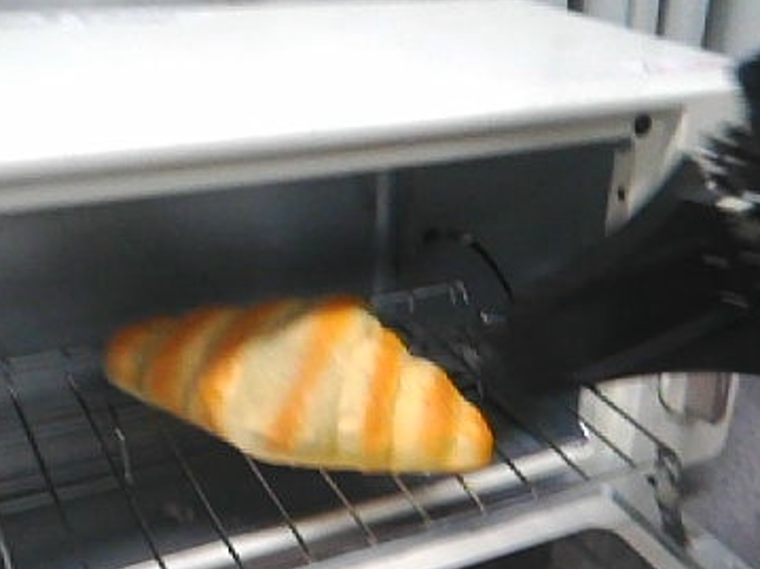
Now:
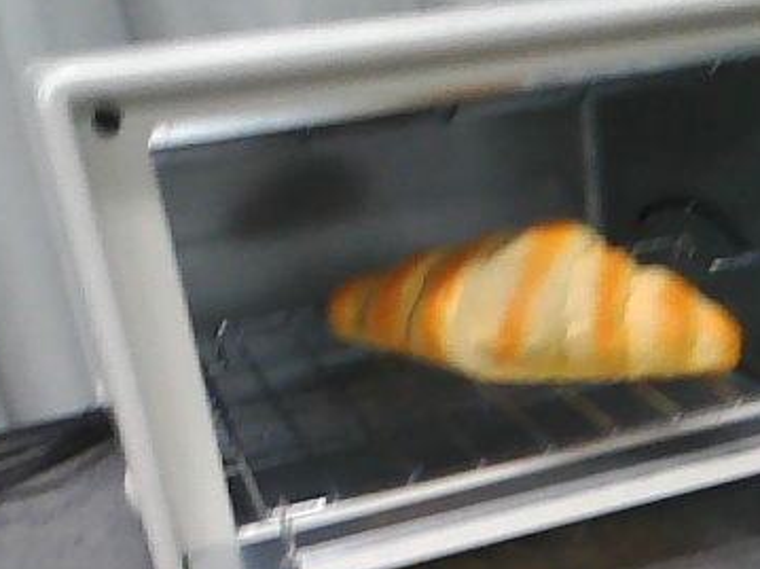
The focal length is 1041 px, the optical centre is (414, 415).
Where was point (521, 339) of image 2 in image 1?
[296, 431]
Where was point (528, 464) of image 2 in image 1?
[289, 537]
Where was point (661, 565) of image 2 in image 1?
out of view
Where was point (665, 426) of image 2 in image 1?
[422, 495]
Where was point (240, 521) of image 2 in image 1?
out of view
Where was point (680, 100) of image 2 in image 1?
hidden
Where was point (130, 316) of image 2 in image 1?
out of view
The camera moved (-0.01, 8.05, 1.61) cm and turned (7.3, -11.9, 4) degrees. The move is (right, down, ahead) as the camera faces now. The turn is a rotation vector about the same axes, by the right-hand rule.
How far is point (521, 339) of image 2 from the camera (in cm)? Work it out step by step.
Match in image 1: (296, 431)
Lens distortion: small
Without the rotation = (296, 431) rotated by (-7.3, 11.9, -4) degrees = (519, 566)
Parallax in y = 566 - 339 = 227 px
Pixels from centre = 566 - 415 = 151 px
Depth = (focal length * move down - pixels from centre * move ahead) / parallax = (1041 * 8.05 - 151 * 1.61) / 227 = (8380.05 - 243.11) / 227 = 8136.94 / 227 = 35.8 cm
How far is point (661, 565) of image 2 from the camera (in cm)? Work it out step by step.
Match in image 1: out of view, so can't triangulate
Estimated depth ≈ 38.9 cm
